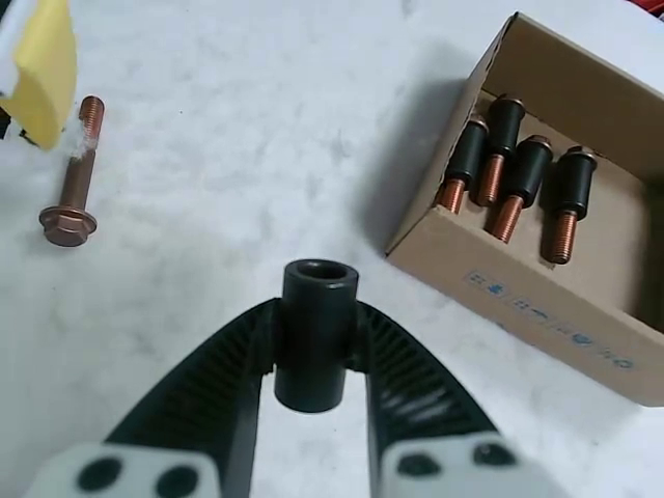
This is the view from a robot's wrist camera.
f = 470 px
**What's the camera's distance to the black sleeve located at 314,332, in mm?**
approx. 122 mm

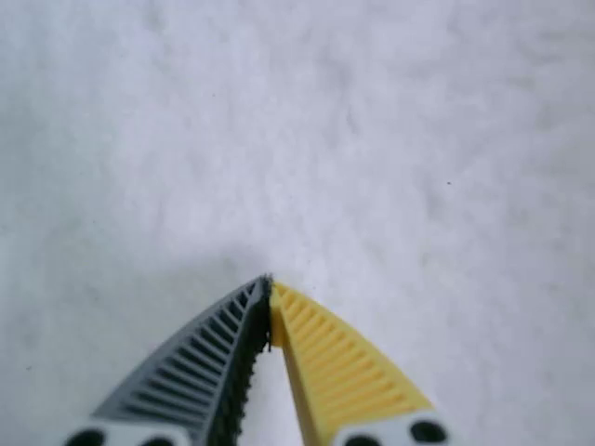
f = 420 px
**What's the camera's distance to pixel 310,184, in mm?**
approx. 136 mm

